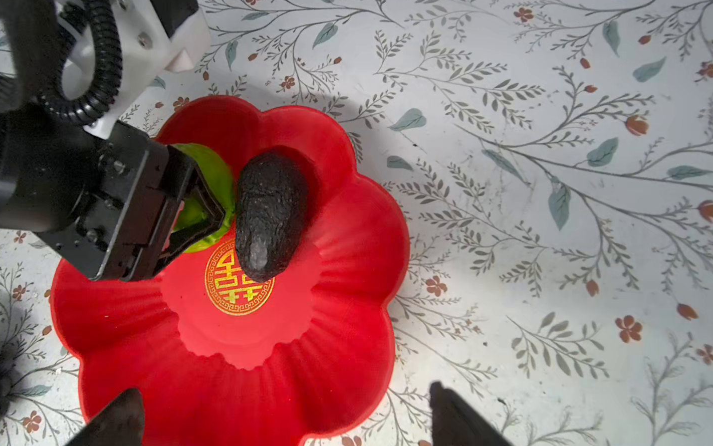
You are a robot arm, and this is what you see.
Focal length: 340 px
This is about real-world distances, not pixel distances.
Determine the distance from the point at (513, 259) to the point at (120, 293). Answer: Around 30.7 cm.
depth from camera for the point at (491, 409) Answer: Around 25.9 cm.
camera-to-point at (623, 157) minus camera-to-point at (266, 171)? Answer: Around 7.5 cm.
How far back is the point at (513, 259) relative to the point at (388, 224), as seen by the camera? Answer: Around 4.7 cm.
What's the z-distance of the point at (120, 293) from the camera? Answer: Around 23.7 cm.
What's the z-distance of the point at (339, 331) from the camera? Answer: Around 24.4 cm.
